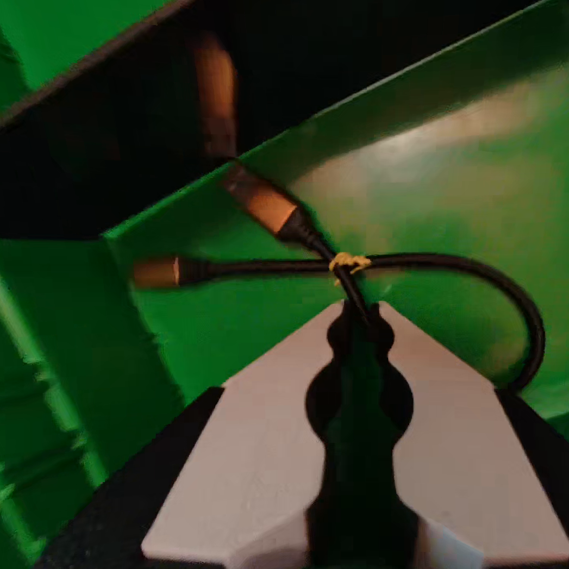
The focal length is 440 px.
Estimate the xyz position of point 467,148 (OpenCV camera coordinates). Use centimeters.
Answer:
(6.4, -4.5, 14.9)

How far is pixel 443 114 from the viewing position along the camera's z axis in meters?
0.15

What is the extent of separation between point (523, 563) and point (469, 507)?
0.01m

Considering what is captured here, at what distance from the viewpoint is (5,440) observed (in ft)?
0.43

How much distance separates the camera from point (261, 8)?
99 millimetres

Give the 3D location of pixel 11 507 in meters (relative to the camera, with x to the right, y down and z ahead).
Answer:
(-0.071, 0.061, 0.123)

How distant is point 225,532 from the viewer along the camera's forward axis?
0.06 m

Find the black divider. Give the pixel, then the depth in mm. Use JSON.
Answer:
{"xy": [345, 0], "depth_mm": 105}

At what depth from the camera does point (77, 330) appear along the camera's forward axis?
164 millimetres

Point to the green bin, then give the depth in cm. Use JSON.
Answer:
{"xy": [486, 170], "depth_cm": 14.8}

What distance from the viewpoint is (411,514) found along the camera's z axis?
0.204 ft

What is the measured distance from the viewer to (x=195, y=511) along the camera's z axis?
2.69 inches

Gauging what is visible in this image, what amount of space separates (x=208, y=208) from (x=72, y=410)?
85mm

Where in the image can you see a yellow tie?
(348, 263)

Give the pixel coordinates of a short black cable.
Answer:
[458, 268]

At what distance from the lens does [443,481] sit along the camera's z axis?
2.63 inches
